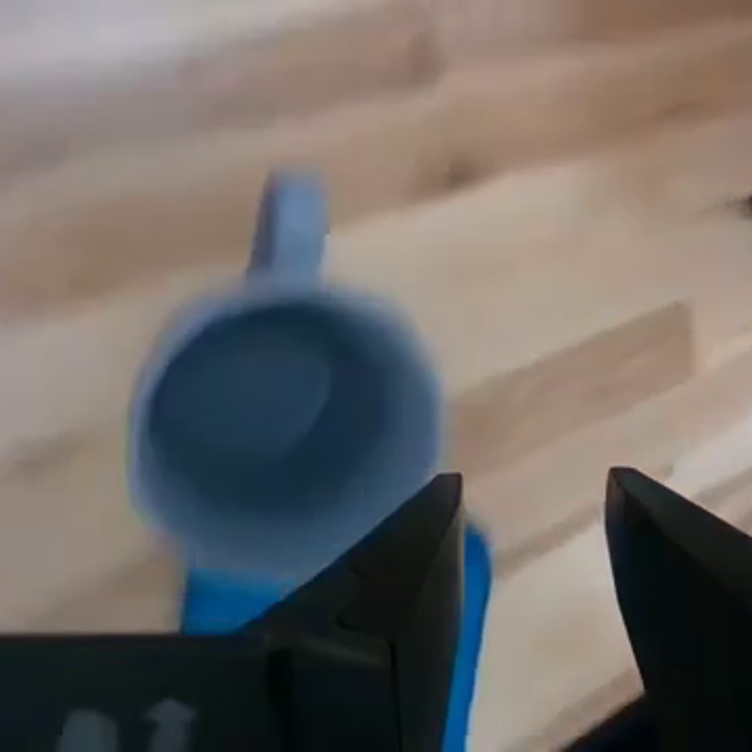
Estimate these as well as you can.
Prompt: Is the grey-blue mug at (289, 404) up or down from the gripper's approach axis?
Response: down

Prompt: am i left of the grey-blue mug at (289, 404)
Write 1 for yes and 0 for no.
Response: 0

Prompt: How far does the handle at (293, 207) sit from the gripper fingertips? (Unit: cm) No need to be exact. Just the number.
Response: 12

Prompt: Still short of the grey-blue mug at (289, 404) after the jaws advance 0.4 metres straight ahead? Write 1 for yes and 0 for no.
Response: 0

